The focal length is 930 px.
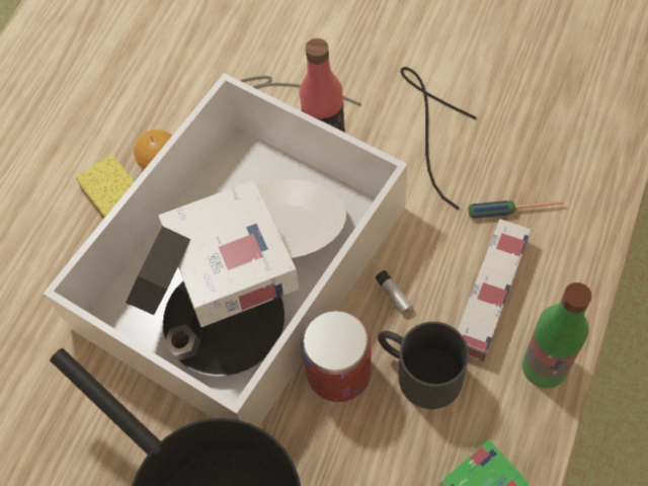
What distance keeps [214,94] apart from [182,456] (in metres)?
0.498

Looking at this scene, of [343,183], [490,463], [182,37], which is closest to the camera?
[490,463]

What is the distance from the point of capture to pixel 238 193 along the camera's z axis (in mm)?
1230

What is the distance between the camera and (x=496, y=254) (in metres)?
1.267

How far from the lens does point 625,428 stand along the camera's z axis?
1996mm

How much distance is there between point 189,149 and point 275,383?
365 mm

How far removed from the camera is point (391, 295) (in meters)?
1.272

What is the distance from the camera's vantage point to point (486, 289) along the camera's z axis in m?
1.245

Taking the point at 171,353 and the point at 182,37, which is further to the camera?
the point at 182,37

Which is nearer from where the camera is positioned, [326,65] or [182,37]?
[326,65]

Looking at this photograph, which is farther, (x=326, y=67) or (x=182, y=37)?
(x=182, y=37)

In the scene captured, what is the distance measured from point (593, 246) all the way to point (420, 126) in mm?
313

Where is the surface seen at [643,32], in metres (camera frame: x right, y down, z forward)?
(0.503, -0.331, 1.472)

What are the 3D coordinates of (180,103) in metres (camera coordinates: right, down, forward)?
(-0.223, -0.217, 1.457)

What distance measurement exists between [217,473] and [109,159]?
496 mm

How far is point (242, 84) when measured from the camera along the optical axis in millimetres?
1318

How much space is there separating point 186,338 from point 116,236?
6.58 inches

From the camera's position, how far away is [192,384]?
1118 millimetres

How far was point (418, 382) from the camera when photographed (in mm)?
1133

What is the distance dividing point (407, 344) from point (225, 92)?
45.1 centimetres

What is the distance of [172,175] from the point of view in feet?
4.330

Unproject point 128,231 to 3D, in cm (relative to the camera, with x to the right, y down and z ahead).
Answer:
(-26.9, -1.6, 128.3)

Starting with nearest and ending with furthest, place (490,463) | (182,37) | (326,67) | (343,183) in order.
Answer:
(490,463) → (326,67) → (343,183) → (182,37)
